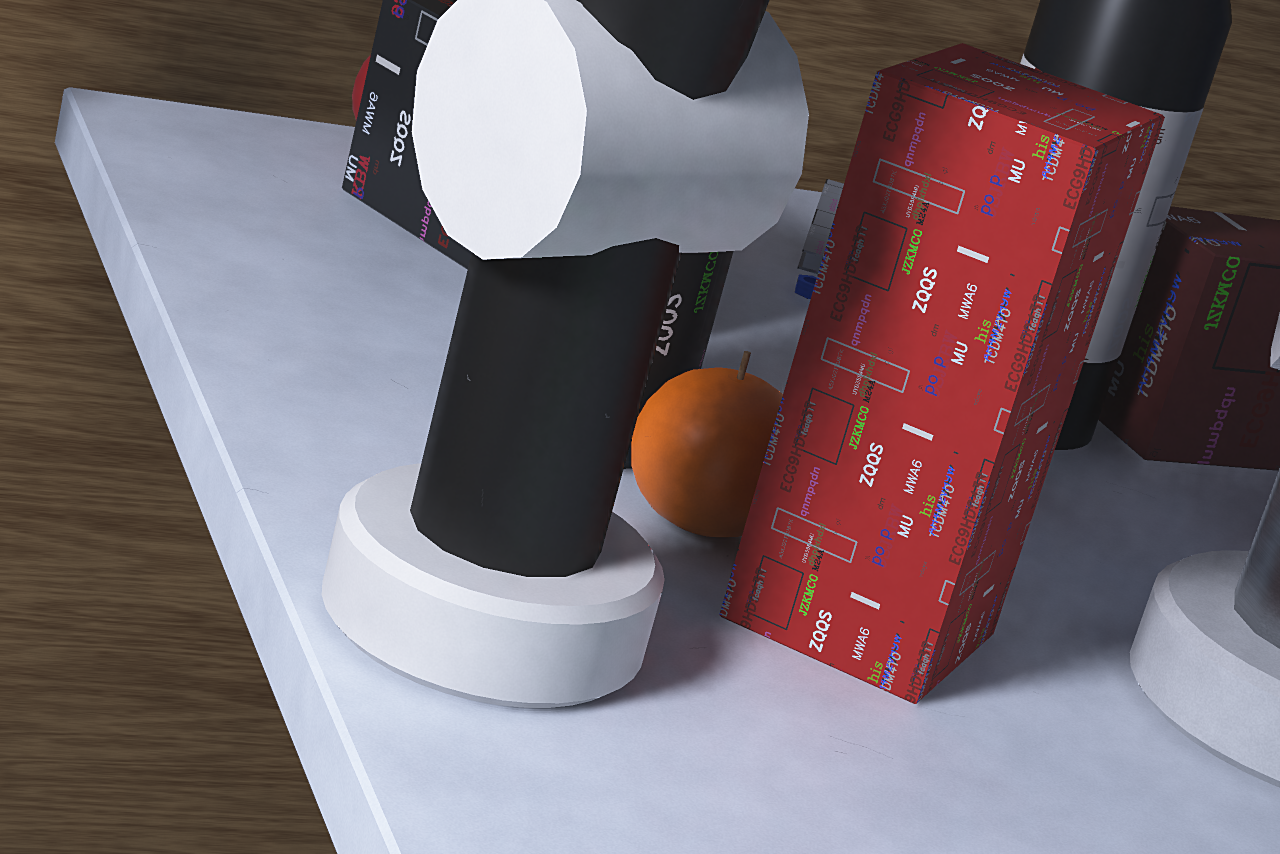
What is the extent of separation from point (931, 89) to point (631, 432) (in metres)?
0.139

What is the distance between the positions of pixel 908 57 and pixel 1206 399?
661 millimetres

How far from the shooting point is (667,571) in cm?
94.2

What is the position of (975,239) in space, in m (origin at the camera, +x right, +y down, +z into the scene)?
(0.103, -0.058, 0.847)

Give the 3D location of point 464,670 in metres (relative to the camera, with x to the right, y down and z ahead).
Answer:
(-0.052, 0.072, 0.815)

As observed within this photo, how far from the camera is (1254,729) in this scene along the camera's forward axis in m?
0.900

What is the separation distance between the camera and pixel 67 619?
1.763 metres

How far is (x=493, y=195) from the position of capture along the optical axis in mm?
780

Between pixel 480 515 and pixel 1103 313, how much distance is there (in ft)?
1.293

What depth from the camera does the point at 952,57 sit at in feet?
2.920

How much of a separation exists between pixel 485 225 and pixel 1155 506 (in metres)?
0.428

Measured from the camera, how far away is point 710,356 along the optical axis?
1150 millimetres

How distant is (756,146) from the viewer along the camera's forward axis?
2.601ft

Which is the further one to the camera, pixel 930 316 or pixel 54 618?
pixel 54 618

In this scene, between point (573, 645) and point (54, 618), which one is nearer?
point (573, 645)

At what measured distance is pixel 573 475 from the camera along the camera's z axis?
81.9 centimetres
